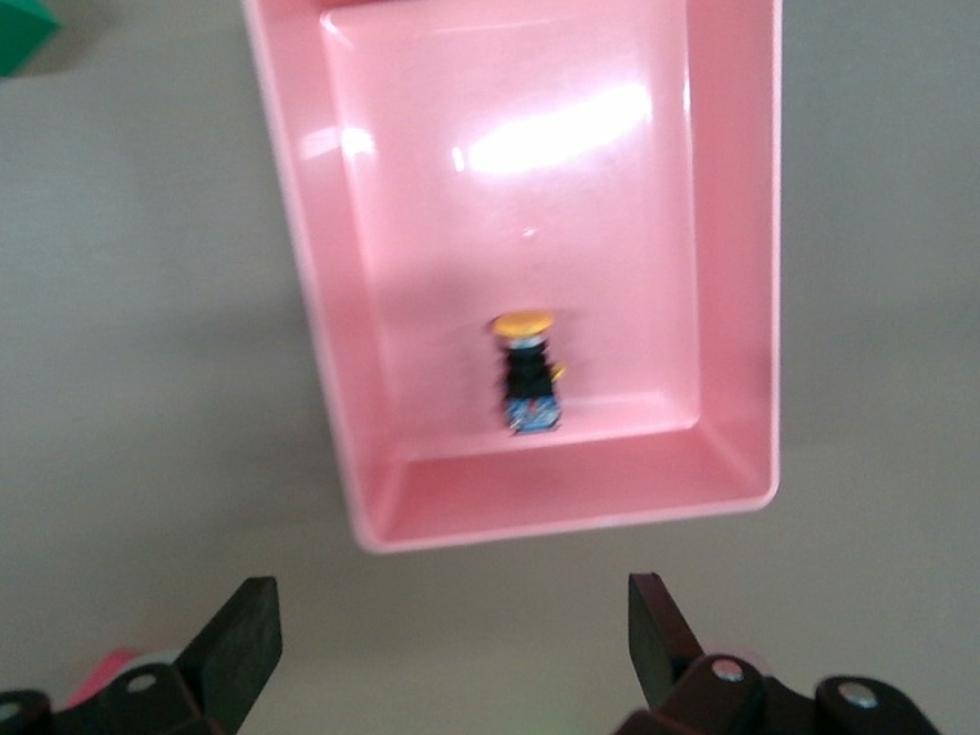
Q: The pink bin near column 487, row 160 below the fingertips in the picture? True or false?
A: False.
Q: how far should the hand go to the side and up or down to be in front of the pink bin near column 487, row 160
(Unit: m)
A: Translate 0.009 metres to the right and 0.168 metres up.
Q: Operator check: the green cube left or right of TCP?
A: Left!
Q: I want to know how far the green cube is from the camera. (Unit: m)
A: Somewhere near 0.346 metres.
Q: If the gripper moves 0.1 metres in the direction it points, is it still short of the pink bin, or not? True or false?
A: true
